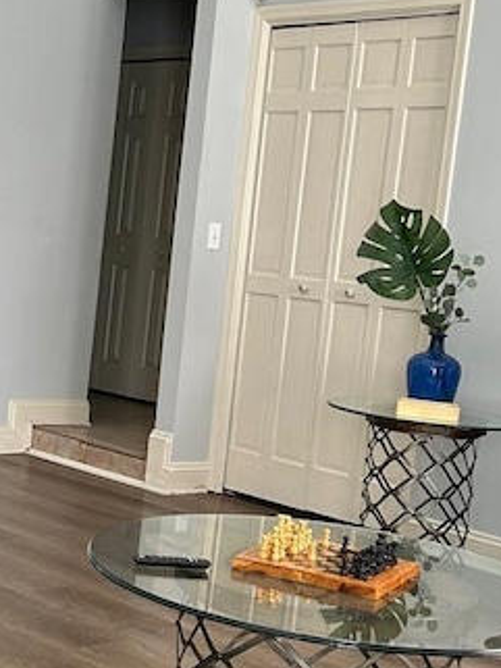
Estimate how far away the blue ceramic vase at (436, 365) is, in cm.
506.6
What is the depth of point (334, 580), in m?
2.680
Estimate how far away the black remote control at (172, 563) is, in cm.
266.6
